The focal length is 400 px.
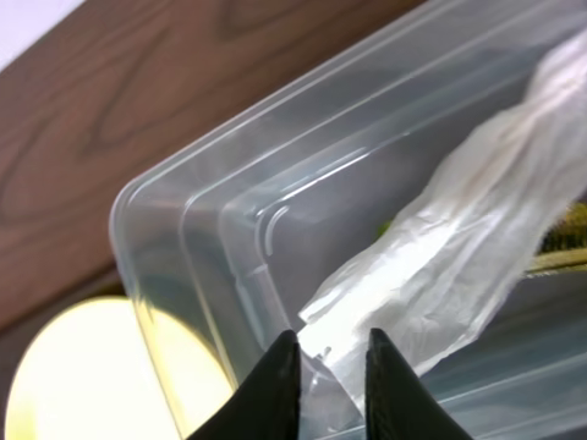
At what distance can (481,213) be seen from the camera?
172 millimetres

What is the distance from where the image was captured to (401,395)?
0.204 feet

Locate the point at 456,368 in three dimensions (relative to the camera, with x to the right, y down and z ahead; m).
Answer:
(0.090, 0.082, 0.211)

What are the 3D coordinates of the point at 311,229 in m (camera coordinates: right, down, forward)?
(0.011, 0.006, 0.242)

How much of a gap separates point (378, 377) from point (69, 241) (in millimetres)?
308

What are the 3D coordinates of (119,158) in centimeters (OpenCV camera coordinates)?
(-12.7, -4.5, 30.3)

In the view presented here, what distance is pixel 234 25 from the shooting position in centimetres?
27.3

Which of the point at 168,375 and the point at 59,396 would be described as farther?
the point at 59,396

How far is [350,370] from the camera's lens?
179 mm

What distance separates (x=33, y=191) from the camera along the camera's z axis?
331 mm

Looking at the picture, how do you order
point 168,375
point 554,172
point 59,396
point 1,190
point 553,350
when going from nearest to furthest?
point 554,172 → point 553,350 → point 168,375 → point 59,396 → point 1,190

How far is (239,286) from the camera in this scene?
0.257 m

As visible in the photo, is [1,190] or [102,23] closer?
[102,23]

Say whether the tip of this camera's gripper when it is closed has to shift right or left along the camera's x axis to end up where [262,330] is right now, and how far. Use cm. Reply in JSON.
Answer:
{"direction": "left", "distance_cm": 2.7}

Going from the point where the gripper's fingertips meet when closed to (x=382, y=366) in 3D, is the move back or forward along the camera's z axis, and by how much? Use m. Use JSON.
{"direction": "back", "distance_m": 0.022}

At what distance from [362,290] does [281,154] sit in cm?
10.9

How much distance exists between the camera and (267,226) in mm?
251

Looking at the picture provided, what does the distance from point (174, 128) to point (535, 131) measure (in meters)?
0.227

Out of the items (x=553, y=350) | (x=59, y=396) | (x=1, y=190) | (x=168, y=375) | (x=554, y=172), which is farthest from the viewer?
(x=1, y=190)

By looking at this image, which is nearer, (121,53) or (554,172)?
(554,172)

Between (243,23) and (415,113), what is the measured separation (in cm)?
13.4

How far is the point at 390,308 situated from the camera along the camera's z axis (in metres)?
0.174

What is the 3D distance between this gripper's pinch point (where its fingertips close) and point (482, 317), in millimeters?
99

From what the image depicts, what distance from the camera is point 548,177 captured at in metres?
0.170

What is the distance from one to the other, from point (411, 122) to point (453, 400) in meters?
0.157

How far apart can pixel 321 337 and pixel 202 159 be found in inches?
6.00

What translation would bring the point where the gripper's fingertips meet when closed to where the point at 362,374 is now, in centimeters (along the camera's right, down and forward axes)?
(2.3, 3.6, 8.3)
